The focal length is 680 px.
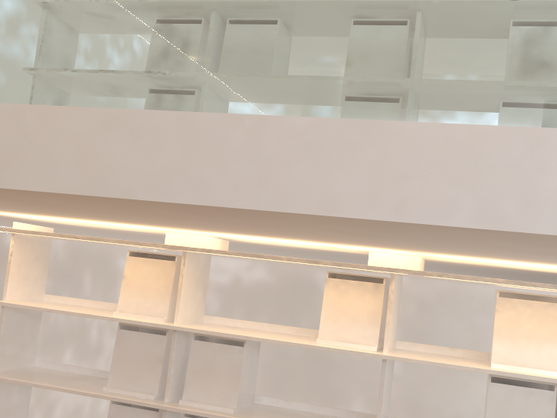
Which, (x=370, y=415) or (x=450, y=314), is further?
(x=450, y=314)

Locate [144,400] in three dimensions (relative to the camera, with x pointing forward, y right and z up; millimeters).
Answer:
(2845, -564, -806)

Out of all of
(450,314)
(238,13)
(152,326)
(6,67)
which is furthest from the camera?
(450,314)

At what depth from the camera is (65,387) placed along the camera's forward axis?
2.94m

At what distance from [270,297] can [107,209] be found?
5065mm

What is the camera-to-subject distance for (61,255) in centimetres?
579

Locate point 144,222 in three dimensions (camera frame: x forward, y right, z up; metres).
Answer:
(2.57, -0.50, -0.05)

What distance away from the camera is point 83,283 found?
6.14m

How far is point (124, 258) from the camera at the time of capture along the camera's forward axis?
681 centimetres

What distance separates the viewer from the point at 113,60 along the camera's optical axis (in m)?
1.84

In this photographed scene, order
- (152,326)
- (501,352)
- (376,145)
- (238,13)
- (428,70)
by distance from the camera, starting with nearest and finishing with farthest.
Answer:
(376,145)
(428,70)
(238,13)
(501,352)
(152,326)

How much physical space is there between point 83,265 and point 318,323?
2.38 metres

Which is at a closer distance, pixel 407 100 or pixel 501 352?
pixel 407 100

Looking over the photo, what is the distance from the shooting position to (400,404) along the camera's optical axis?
656 centimetres

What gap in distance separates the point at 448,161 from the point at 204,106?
65 centimetres

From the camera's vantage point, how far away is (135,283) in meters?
3.02

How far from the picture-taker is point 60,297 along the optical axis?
11.2ft

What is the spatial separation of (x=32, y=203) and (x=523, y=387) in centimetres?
189

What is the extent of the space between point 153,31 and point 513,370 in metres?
1.75

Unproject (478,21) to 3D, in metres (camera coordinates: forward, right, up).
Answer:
(1.59, 0.47, 0.44)

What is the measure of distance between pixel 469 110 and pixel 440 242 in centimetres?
47

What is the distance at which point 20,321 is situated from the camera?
3.26m

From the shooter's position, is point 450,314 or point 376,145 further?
point 450,314
